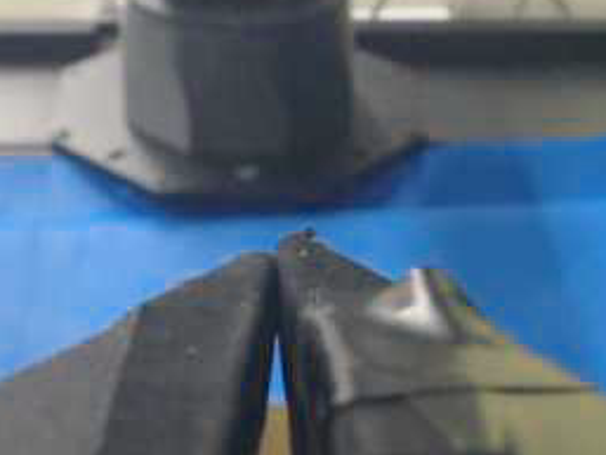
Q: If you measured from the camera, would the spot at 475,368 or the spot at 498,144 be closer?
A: spot at 475,368
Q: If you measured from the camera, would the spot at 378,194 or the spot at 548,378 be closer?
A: spot at 548,378
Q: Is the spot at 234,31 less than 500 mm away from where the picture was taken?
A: no
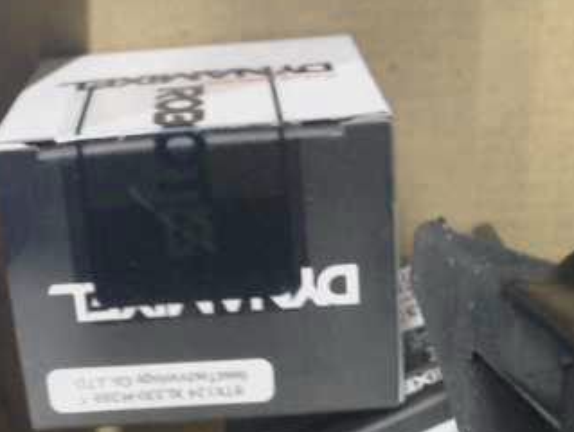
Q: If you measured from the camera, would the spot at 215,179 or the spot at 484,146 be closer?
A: spot at 215,179
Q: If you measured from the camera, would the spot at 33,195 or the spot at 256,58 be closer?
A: spot at 33,195
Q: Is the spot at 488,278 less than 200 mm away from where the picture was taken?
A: yes
